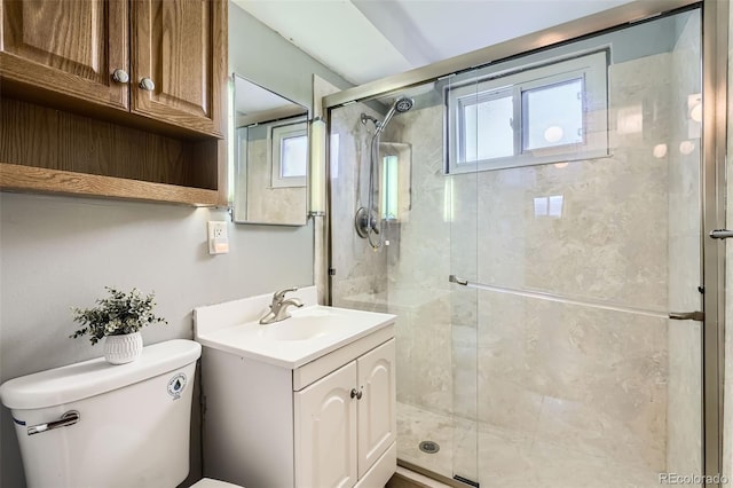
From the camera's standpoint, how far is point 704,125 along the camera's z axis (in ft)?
3.92

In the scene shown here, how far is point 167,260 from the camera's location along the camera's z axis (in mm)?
1246

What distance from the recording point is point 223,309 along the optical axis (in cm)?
142

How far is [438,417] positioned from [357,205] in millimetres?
1462

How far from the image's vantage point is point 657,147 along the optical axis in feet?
5.45

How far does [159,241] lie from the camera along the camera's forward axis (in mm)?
1223

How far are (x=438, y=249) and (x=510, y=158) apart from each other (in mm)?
717

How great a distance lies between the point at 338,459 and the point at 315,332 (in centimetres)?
55

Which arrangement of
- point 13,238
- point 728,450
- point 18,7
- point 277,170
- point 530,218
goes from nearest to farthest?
point 18,7, point 13,238, point 728,450, point 277,170, point 530,218

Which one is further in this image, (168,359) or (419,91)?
(419,91)

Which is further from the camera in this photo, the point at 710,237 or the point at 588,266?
the point at 588,266

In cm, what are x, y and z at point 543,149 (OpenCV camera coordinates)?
(105, -56, 200)

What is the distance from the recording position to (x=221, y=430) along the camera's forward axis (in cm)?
124

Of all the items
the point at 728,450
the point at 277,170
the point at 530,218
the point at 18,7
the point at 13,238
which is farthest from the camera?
the point at 530,218

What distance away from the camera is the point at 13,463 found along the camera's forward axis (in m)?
0.91

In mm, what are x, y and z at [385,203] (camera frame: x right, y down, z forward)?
(131, -282, 2342)

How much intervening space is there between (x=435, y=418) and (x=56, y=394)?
1.94 m

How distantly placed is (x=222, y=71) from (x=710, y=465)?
7.27 feet

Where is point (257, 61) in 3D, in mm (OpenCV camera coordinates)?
(-516, -862, 1592)

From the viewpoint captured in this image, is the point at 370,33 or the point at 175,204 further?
the point at 370,33

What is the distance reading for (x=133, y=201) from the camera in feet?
3.75

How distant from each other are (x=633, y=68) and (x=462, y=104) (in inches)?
33.3

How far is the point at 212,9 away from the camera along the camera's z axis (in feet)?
3.93
